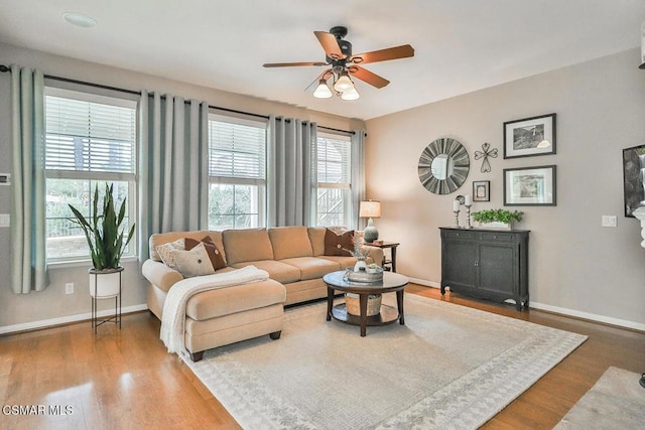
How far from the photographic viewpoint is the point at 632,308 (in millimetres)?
3557

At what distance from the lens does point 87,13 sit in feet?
9.39

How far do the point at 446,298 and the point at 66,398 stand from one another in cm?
412

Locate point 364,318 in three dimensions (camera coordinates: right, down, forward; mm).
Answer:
(391, 969, 3244)

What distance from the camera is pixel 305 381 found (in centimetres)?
244

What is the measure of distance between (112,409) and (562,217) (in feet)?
15.3

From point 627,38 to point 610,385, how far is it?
10.2 ft

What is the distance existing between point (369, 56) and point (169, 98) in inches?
103

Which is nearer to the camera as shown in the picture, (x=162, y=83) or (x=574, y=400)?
(x=574, y=400)

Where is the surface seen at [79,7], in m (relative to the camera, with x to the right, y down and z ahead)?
(-1.94, -1.66, 2.78)

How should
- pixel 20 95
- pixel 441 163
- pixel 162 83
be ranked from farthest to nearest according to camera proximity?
1. pixel 441 163
2. pixel 162 83
3. pixel 20 95

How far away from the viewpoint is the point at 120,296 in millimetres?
3729

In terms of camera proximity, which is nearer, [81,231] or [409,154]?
[81,231]

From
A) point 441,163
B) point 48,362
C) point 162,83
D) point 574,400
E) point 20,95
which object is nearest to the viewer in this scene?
point 574,400

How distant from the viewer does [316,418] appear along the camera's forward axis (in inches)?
79.7

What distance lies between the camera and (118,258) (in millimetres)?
3582

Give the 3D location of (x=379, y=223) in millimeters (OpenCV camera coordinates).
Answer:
(1034, 146, 6309)

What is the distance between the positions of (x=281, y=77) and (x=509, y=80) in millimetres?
2883

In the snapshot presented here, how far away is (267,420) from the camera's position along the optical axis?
6.59 feet

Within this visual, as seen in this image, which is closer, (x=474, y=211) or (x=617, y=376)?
(x=617, y=376)

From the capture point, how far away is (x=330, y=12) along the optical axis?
9.28ft

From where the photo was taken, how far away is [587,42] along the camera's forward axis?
3385mm

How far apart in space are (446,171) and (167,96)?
13.0ft
